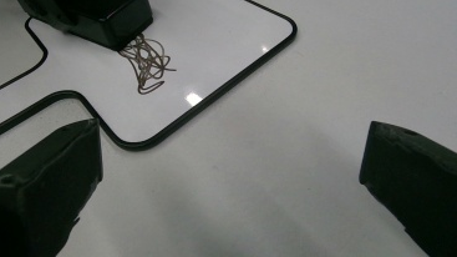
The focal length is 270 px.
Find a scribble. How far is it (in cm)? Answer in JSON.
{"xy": [147, 58], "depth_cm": 20.4}
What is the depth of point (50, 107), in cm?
18.7
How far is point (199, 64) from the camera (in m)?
0.19
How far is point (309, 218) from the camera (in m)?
0.13
